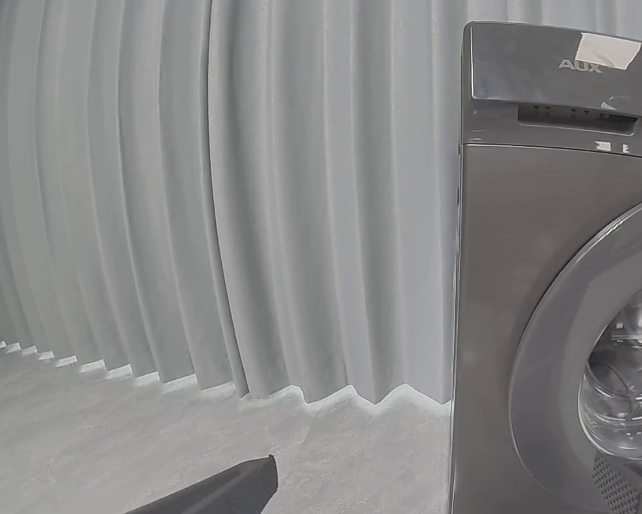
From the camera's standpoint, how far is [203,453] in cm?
87.5

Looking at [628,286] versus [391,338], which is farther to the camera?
[391,338]

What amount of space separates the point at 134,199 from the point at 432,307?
3.202 feet

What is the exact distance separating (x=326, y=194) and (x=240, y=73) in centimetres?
41.0

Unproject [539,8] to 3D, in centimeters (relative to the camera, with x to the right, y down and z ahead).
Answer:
(46.7, -62.3, 59.6)

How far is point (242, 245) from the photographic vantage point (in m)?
0.988

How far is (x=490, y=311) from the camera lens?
0.317 meters

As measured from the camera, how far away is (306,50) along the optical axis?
0.833 metres

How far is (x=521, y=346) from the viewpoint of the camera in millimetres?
287

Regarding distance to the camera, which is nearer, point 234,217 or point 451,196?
point 451,196

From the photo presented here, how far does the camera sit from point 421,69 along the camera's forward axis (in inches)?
28.77

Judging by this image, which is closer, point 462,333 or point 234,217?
point 462,333

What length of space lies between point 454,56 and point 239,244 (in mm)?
740

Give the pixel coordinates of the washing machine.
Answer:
(637, 300)

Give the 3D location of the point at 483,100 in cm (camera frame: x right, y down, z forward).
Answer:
(13.6, -14.5, 26.6)

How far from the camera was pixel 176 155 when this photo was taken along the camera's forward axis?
3.234 feet

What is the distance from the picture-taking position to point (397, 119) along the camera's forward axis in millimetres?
804

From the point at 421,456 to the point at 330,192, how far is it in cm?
72.2
